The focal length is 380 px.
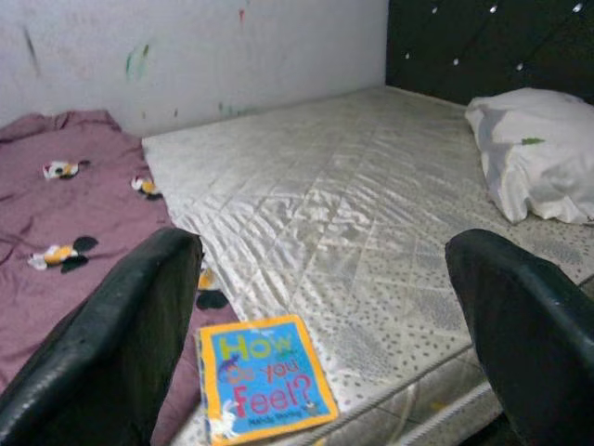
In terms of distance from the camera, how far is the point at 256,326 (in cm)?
58.3

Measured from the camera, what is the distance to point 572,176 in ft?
2.511

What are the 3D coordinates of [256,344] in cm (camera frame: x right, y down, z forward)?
(-6.1, 18.0, 55.3)

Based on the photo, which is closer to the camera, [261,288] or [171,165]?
[261,288]

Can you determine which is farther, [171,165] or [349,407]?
[171,165]

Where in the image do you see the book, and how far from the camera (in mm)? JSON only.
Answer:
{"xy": [264, 378], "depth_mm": 505}

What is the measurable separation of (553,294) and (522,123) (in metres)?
0.986

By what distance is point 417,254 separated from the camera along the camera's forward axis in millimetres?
726

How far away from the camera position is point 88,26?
1.231m

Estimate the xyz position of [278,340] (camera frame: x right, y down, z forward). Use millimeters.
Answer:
(-29, 178, 563)

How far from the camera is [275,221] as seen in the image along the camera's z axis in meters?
0.860

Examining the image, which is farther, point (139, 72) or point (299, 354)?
point (139, 72)

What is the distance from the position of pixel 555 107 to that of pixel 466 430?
2.613 ft

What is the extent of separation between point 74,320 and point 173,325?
0.024 metres

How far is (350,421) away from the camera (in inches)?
18.39

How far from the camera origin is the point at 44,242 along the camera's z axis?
0.813 meters

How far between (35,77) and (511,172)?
1.408m

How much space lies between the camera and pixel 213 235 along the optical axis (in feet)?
2.720
